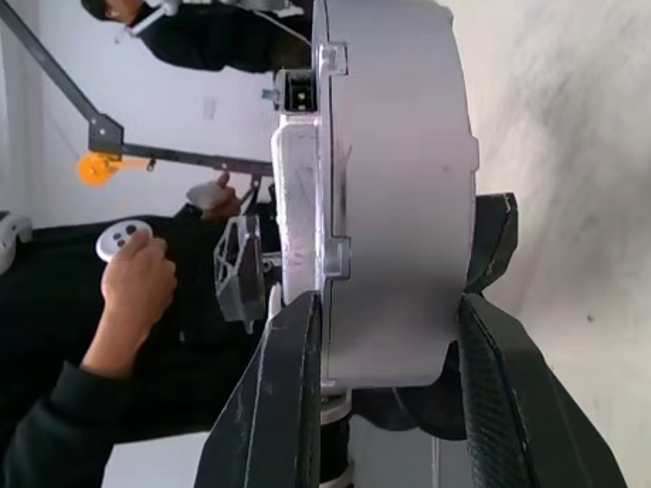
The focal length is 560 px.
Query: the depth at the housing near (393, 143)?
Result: 0.09 metres
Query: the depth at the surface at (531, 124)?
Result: 0.31 metres
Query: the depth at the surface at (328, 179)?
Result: 0.09 metres
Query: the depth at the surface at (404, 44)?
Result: 0.10 metres
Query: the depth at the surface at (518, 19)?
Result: 0.33 metres
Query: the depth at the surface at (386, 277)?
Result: 0.10 metres
